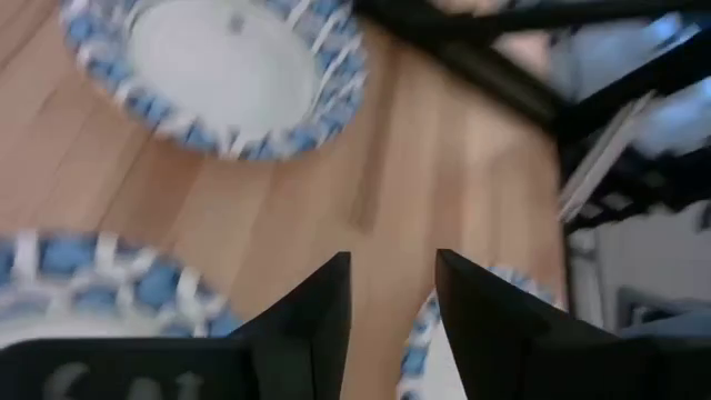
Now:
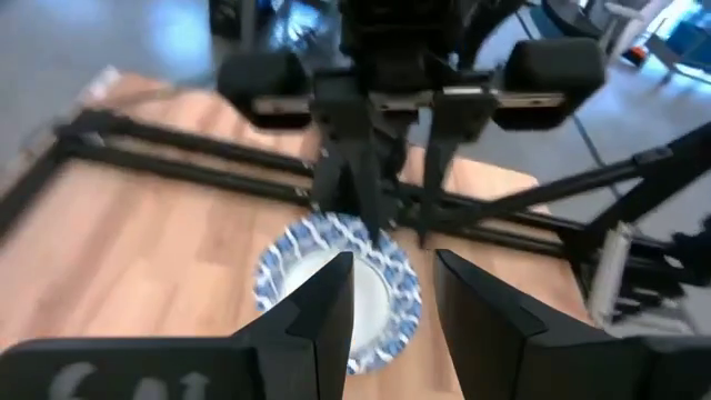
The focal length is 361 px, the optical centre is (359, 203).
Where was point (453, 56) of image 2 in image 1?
moved
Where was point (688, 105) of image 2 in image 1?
hidden
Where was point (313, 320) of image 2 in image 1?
on the gripper
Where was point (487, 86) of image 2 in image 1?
moved
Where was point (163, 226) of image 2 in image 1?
out of view
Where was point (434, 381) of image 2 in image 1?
[352, 216]
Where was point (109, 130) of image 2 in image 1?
out of view
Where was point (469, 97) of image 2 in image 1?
moved
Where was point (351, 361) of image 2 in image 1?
[222, 134]
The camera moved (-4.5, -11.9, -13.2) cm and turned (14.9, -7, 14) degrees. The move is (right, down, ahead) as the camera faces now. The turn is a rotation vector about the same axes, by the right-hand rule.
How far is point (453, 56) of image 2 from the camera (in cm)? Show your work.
Match in image 1: it moved, so can't triangulate
Depth by eye ≈ 18.5 cm
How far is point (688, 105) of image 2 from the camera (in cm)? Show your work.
Match in image 1: hidden, so can't triangulate
Depth by eye ≈ 355.3 cm
